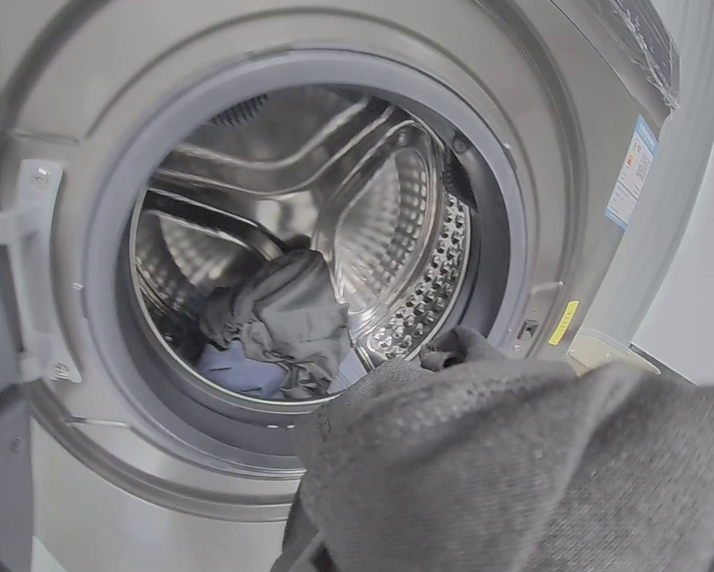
Tell me how far into the scene pixel (632, 53) sits, measured from the camera.
[A] 5.6 centimetres
[B] 17.4 centimetres
[C] 9.9 centimetres
[B] 17.4 centimetres
Is pixel (601, 216) nearer to the camera than pixel (376, 85), or the other way round?
[A] pixel (601, 216)
[B] pixel (376, 85)
[B] pixel (376, 85)
Camera-to-pixel (120, 383) range?
[A] 49.4 centimetres
[B] 29.8 centimetres
[C] 18.0 centimetres
[C] 18.0 centimetres
What's the depth of pixel (517, 248) in this frame?
[A] 245.7 centimetres
[B] 51.6 centimetres
[C] 112.6 centimetres
[D] 23.7 centimetres
[D] 23.7 centimetres
Tell me how far into the scene pixel (556, 296) sits, measured from the camera.
[A] 16.5 centimetres
[B] 28.2 centimetres
[B] 28.2 centimetres
